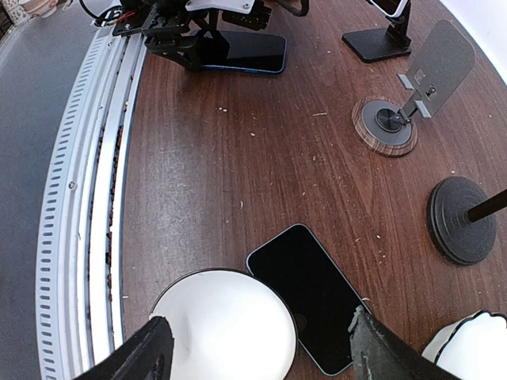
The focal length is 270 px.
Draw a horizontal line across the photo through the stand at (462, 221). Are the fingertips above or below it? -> below
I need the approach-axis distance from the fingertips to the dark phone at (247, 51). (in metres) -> 0.346 metres
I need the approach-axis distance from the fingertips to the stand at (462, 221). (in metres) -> 0.150 metres
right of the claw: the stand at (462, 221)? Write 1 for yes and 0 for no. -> 1
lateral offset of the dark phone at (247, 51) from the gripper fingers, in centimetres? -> left: 1.7 centimetres
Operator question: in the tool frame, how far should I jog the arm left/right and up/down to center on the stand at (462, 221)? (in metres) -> right: 0.235 metres and down: 0.048 metres
